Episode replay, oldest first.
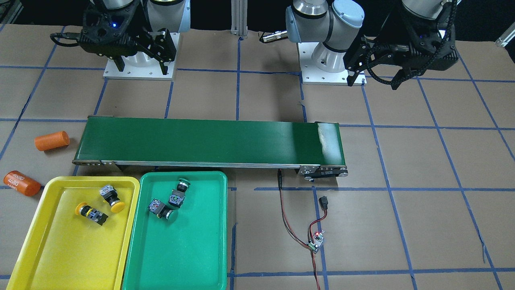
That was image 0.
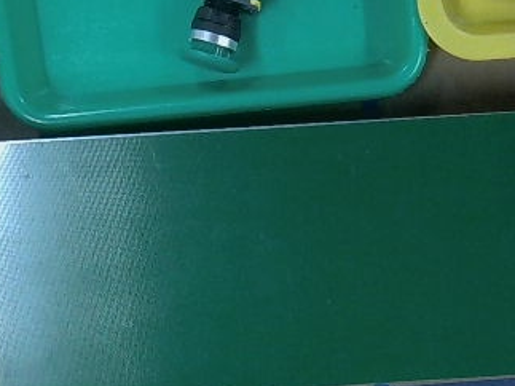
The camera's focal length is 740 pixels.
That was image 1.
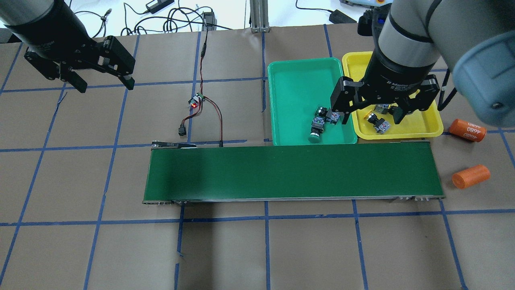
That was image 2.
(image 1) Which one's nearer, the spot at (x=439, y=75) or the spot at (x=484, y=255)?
The spot at (x=484, y=255)
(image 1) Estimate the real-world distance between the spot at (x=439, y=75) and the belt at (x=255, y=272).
173 millimetres
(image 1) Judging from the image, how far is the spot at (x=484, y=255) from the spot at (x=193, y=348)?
169 millimetres
